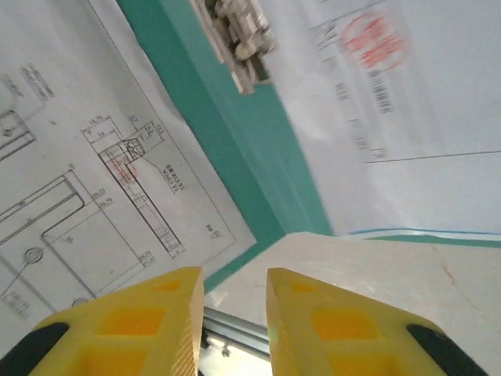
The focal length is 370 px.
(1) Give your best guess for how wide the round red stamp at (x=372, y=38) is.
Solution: Approximately 1.8 cm
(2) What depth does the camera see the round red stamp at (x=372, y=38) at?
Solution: Approximately 14.3 cm
